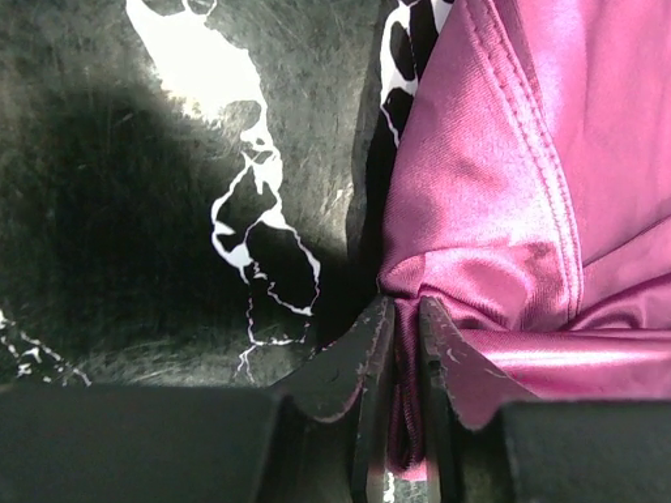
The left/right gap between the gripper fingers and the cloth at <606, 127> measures 7.3 cm right.
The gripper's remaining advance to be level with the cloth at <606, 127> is 7.0 cm.
